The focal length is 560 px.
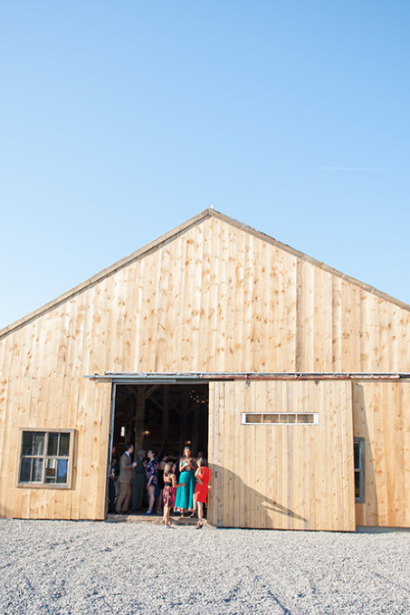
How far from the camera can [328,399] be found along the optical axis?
1232 cm

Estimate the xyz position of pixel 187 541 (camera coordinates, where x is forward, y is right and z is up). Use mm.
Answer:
(9835, -305, -4145)

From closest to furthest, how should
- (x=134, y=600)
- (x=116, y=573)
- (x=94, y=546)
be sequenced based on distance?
(x=134, y=600) < (x=116, y=573) < (x=94, y=546)

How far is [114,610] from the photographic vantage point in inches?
210

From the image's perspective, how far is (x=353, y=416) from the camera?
40.4 ft

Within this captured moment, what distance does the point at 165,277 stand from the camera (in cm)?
1366

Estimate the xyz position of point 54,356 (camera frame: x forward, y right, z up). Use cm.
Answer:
(1334, -360, -118)

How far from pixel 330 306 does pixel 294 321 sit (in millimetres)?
872

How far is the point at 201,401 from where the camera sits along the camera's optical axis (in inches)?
927

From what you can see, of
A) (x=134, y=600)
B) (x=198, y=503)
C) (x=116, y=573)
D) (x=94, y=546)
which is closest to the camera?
(x=134, y=600)

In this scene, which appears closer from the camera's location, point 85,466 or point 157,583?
point 157,583

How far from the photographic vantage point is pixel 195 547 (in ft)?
30.0

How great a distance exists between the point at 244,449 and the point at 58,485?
4.28 m

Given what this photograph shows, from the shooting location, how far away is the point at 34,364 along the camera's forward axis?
43.7ft

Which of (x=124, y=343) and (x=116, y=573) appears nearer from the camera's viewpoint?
(x=116, y=573)

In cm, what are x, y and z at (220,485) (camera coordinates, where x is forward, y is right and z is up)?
(1215, 33, -387)

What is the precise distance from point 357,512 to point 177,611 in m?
7.43

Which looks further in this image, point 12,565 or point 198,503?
point 198,503

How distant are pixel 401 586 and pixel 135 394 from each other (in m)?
14.2

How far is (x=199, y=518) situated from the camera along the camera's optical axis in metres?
11.7

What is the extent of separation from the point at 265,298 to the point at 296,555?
6.14 metres

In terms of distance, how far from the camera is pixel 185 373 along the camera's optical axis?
12.9m

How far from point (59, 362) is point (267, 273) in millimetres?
5389
